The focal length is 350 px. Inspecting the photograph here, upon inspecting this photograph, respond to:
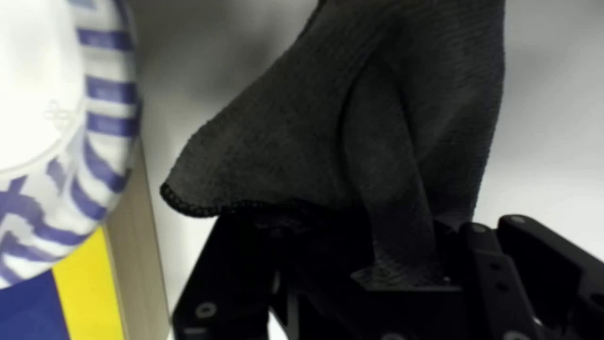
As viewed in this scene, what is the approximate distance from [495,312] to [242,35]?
13.5 centimetres

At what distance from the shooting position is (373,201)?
0.403 feet

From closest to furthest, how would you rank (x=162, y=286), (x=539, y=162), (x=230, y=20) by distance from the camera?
1. (x=230, y=20)
2. (x=539, y=162)
3. (x=162, y=286)

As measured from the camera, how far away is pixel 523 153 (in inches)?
6.74

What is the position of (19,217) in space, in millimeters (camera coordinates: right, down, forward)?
(-93, 15, 114)

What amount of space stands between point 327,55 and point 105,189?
74 mm

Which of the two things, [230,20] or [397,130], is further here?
[230,20]

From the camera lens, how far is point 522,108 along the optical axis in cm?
16.2

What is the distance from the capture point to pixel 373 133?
4.56 inches

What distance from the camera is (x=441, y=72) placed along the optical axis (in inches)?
4.54

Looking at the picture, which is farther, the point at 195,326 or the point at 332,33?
the point at 332,33

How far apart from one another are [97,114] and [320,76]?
6.2 centimetres

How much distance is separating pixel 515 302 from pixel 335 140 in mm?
68

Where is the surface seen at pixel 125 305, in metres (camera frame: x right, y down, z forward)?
(-0.084, 0.063, 0.163)

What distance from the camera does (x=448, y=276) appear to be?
0.124 metres

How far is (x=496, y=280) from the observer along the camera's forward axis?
0.089 metres

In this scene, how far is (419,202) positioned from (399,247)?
0.057 feet

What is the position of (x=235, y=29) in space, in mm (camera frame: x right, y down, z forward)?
(-30, -61, 149)

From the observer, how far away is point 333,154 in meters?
0.121

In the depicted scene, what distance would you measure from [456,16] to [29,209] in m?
0.150

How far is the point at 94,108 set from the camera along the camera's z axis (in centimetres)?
8.5

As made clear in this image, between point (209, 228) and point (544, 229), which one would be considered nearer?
point (544, 229)

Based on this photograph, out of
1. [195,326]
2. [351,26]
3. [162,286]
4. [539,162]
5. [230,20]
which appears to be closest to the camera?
[195,326]
